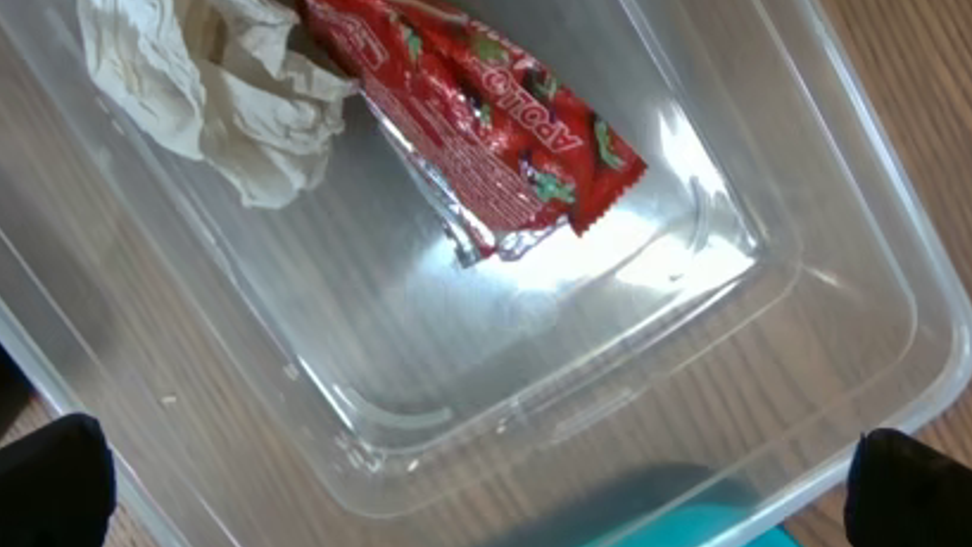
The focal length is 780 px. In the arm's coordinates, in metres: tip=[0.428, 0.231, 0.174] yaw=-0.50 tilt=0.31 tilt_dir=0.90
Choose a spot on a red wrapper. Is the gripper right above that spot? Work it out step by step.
Red wrapper: at (524, 162)
Going straight down, the gripper lands at: (454, 220)
Offset right in the picture ≈ 0.020 m
Offset up in the picture ≈ 0.021 m
Picture right, in the arm's axes = (cos(yaw), sin(yaw)) = (cos(-0.50), sin(-0.50)) = (0.878, -0.479)
Picture up, in the arm's axes = (-sin(yaw), cos(yaw)) = (0.479, 0.878)
Move = offset right × picture right + offset up × picture up = 0.020 × (0.878, -0.479) + 0.021 × (0.479, 0.878) = (0.028, 0.009) m
Target = tip + move = (0.428, 0.231) + (0.028, 0.009) = (0.456, 0.240) m
Length of the move = √(0.028² + 0.009²) = 0.029 m
Lined up (within 0.02 m)? 0.029 ≥ 0.02, so no
